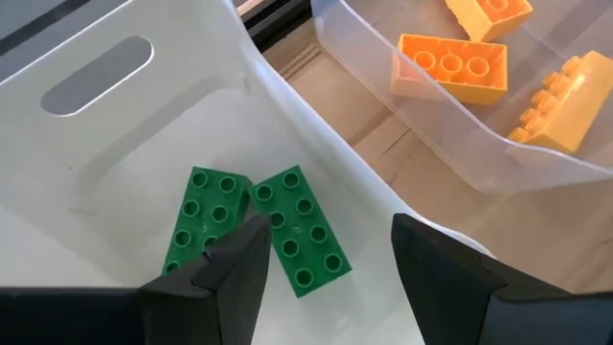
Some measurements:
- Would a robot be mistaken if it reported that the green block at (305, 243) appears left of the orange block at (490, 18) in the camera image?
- no
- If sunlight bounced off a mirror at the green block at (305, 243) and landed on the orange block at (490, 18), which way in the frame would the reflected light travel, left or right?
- right
